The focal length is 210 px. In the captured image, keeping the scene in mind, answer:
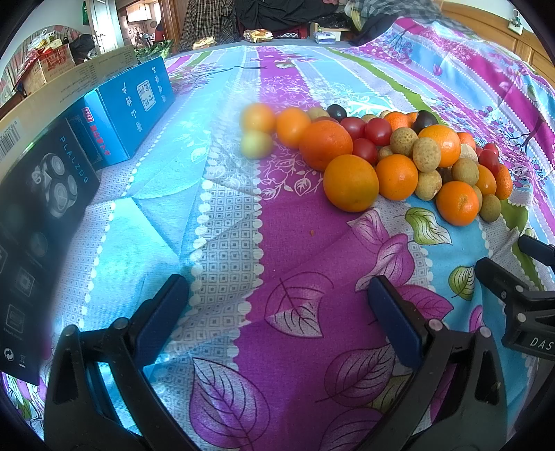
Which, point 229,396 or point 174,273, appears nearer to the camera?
point 229,396

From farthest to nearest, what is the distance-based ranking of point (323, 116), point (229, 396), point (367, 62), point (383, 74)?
point (367, 62) → point (383, 74) → point (323, 116) → point (229, 396)

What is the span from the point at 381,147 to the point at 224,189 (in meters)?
0.132

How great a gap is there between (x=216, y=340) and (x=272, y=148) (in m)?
0.144

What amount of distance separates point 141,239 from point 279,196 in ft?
0.310

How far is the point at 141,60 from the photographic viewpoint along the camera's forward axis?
618 mm

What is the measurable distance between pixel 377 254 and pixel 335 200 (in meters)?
0.041

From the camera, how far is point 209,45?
0.656 m

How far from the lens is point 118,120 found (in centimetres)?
14.4

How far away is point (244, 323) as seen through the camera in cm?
8.3

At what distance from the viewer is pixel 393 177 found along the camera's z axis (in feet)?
0.409

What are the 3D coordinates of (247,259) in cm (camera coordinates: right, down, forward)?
(-1.4, 2.1, 11.1)

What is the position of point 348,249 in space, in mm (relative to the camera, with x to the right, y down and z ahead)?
(38, 14, 102)

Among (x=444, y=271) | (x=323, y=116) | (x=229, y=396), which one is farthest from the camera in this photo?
(x=323, y=116)

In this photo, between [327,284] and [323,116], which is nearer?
[327,284]

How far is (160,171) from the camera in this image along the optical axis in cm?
15.3

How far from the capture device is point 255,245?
0.382 ft

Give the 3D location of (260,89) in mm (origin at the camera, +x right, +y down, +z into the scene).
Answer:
(-20, -190, 266)

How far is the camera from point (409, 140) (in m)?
0.126

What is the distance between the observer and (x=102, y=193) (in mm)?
142

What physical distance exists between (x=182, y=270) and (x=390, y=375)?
12.0 cm

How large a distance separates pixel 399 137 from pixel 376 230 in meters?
0.077

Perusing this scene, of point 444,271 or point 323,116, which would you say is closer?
point 444,271
